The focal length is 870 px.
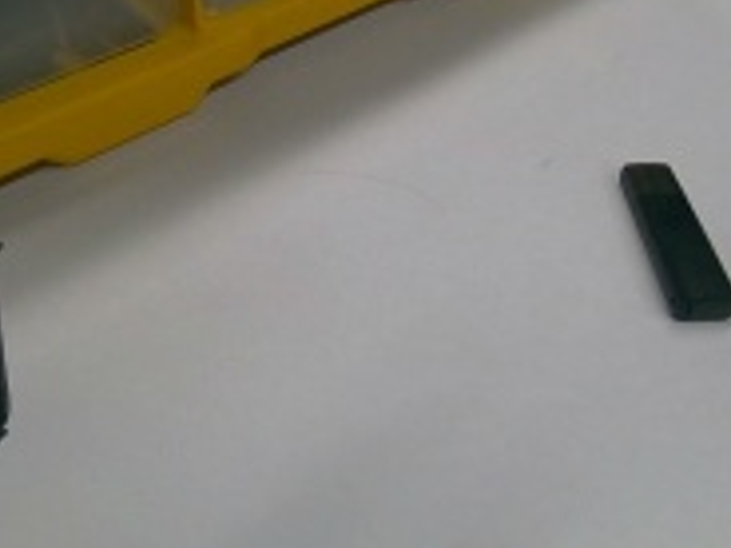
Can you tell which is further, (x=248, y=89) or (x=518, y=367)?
(x=248, y=89)

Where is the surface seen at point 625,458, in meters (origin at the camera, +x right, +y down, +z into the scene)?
(0.063, 0.045, 0.218)

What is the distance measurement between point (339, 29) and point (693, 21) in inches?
5.87

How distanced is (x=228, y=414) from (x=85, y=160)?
0.111 m

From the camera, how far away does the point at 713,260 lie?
0.253 m

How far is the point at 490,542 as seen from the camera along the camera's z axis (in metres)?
0.201

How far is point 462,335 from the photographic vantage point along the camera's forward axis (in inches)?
9.48

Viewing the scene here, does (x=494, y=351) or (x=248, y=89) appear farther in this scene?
(x=248, y=89)

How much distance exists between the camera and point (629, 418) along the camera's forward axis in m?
0.226

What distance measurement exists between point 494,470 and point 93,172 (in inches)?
6.19

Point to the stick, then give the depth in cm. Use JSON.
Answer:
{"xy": [677, 244], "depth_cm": 25.8}

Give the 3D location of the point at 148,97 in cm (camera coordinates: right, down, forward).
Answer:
(-7.2, -5.9, 28.1)

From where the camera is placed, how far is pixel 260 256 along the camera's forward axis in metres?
0.256

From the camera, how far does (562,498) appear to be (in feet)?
0.687

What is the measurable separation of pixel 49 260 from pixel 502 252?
135 millimetres

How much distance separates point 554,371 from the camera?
23.4 centimetres

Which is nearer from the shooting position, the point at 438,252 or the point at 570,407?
the point at 570,407

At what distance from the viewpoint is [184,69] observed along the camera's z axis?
28.4 centimetres
